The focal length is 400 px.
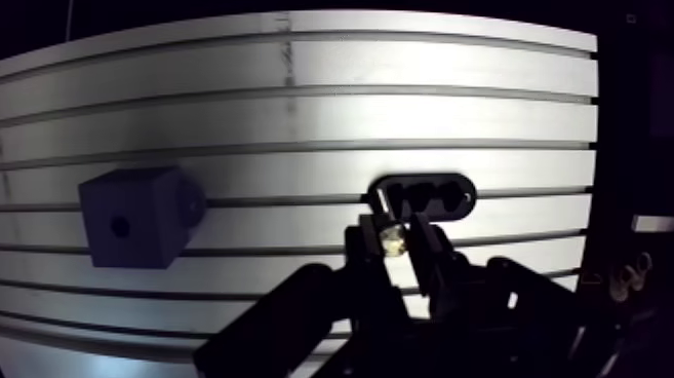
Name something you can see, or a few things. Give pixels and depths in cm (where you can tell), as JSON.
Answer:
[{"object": "black oval holder", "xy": [424, 195], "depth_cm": 33.4}, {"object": "small metallic bolt", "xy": [393, 238]}, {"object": "blue block", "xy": [131, 216], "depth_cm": 28.4}, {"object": "slotted table", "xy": [300, 118], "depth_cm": 34.4}]

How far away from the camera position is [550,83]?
1.146 feet

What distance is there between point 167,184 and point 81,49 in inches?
6.91

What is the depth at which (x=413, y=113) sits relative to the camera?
34.9 centimetres

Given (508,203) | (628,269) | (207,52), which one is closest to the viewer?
(207,52)

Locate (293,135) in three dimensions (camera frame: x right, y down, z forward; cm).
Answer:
(-3.8, -4.8, 34.7)

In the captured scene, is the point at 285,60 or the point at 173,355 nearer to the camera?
the point at 285,60

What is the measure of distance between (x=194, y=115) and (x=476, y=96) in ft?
0.865

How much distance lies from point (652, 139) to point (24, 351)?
4.841 feet

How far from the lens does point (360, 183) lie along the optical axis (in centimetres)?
36.1

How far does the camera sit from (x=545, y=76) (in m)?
0.348

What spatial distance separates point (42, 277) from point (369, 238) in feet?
1.413

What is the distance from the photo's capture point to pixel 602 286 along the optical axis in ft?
5.009

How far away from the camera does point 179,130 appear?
34.0 centimetres

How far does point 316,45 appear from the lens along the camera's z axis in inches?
13.01

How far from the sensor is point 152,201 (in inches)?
11.13

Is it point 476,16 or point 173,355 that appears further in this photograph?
point 173,355

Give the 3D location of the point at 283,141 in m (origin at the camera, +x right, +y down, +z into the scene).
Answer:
(-0.047, -0.042, 0.348)
